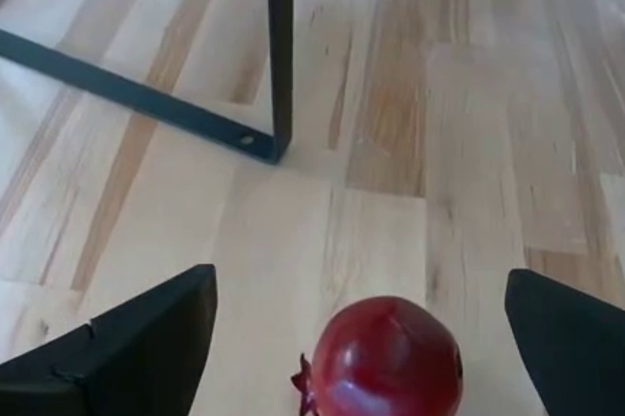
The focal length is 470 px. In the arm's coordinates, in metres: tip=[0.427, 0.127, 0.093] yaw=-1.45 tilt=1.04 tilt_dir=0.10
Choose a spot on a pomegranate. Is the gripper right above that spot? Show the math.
Pomegranate: pixel (386, 374)
Going straight down, the gripper lands at: (355, 358)
Error right in the picture ≈ 0.008 m
Error up in the picture ≈ -0.005 m
Picture right, in the arm's axes = (cos(yaw), sin(yaw)) = (cos(-1.45), sin(-1.45)) = (0.121, -0.993)
Picture up, in the arm's axes = (-sin(yaw), cos(yaw)) = (0.993, 0.121)
Move = error right · picture right + error up · picture up = 0.008 · (0.121, -0.993) + (-0.005) · (0.993, 0.121) = (-0.004, -0.009) m
New position = tip + move = (0.427, 0.127) + (-0.004, -0.009) = (0.423, 0.118) m
Distance to move = √((-0.004)² + (-0.009)²) = 0.010 m
Lined up (within 0.02 m)? 0.010 < 0.02, so yes
